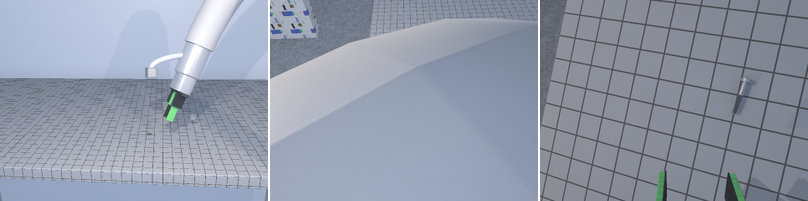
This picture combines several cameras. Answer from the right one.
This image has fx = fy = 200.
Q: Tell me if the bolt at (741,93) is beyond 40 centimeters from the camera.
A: no
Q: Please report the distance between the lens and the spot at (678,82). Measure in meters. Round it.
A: The depth is 0.16 meters.
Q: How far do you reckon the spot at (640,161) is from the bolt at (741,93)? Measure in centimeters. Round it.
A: They're about 10 centimeters apart.
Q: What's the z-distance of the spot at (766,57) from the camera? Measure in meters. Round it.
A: Maybe 0.15 meters.
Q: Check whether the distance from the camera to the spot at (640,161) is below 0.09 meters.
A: no
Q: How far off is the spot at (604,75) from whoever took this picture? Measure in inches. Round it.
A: 7 inches from the camera.
